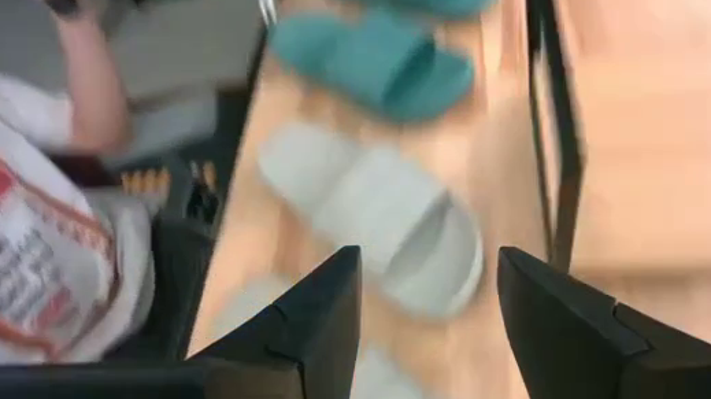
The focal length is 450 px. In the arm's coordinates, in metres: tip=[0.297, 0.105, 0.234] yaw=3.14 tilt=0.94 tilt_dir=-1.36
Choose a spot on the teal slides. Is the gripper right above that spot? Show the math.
Teal slides: pixel (380, 59)
Where the gripper would land: (509, 391)
Offset right in the image ~ -0.082 m
Offset up in the image ~ 0.294 m
Image right, in the arm's axes = (cos(yaw), sin(yaw)) = (cos(3.14), sin(3.14)) = (-1.000, 0.002)
Image up, in the arm's axes = (-sin(yaw), cos(yaw)) = (-0.002, -1.000)
Move = offset right * image right + offset up * image up = -0.082 * (-1.000, 0.002) + 0.294 * (-0.002, -1.000) = (0.081, -0.294) m
New position = tip + move = (0.297, 0.105) + (0.081, -0.294) = (0.378, -0.189) m
Distance to move = sqrt(0.081**2 + (-0.294)**2) = 0.305 m
Lined up (within 0.02 m)? 0.305 >= 0.02, so no
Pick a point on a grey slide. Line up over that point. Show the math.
Grey slide: pixel (374, 211)
Where the gripper would land: (509, 391)
Offset right in the image ~ -0.083 m
Offset up in the image ~ 0.125 m
Image right, in the arm's axes = (cos(yaw), sin(yaw)) = (cos(3.14), sin(3.14)) = (-1.000, 0.002)
Image up, in the arm's axes = (-sin(yaw), cos(yaw)) = (-0.002, -1.000)
Move = offset right * image right + offset up * image up = -0.083 * (-1.000, 0.002) + 0.125 * (-0.002, -1.000) = (0.083, -0.125) m
New position = tip + move = (0.297, 0.105) + (0.083, -0.125) = (0.380, -0.020) m
Distance to move = sqrt(0.083**2 + (-0.125)**2) = 0.150 m
Lined up to begin with (within 0.02 m)? 0.150 >= 0.02, so no
